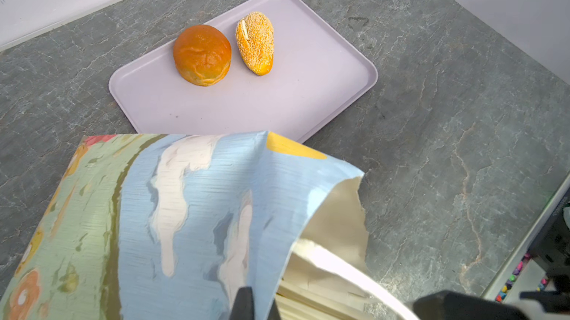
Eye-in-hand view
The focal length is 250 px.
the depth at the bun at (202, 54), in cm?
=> Around 37.6 cm.
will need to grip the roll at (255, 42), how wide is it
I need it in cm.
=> My estimate is 5.7 cm.
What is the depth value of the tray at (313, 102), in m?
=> Roughly 0.408 m from the viewpoint.
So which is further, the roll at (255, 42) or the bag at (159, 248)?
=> The roll is farther.
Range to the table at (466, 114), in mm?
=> It's about 424 mm away.
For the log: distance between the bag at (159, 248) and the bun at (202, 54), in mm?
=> Roughly 298 mm in a straight line.
